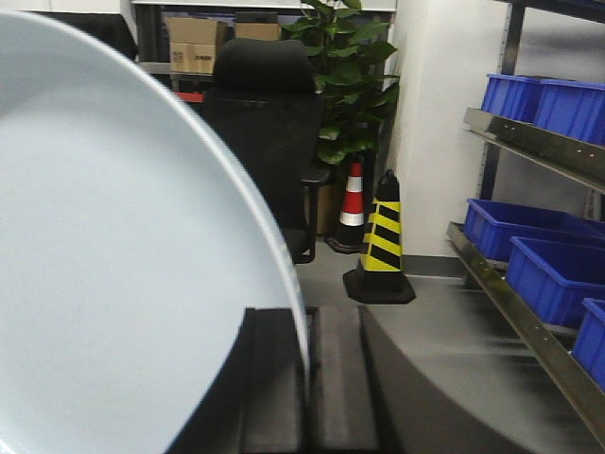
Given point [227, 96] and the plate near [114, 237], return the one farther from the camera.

point [227, 96]

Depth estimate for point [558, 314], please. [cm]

141 cm

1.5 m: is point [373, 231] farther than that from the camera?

yes

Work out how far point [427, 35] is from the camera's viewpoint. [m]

2.24 m

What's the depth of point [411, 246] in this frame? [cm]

254 cm

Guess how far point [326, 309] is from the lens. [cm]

11 cm

